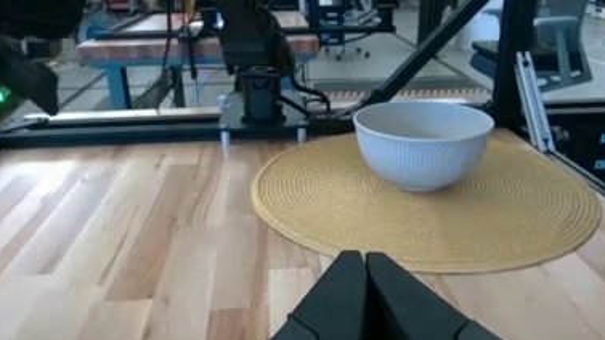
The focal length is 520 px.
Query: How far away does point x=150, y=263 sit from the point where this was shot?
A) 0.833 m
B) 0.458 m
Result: B)
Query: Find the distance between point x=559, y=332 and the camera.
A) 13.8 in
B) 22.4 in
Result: A)
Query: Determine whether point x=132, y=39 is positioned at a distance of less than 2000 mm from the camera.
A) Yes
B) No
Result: A)
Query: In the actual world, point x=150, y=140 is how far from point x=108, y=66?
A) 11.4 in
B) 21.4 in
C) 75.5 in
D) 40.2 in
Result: D)
